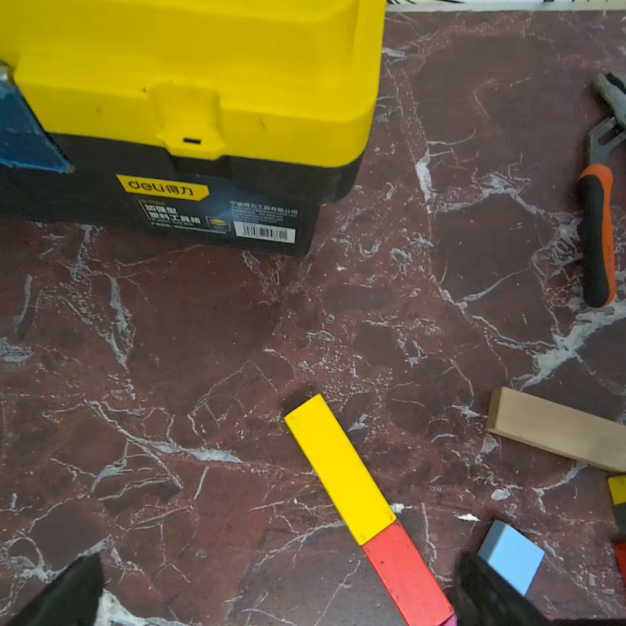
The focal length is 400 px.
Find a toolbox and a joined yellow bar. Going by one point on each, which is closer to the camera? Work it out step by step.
Toolbox: at (165, 115), depth ≈ 16.7 cm
Joined yellow bar: at (333, 457), depth ≈ 26.2 cm
Compare the depths: 16.7 < 26.2
Closer to the camera: toolbox
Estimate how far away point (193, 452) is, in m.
0.277
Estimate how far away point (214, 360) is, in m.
0.291
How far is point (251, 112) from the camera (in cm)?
15.4
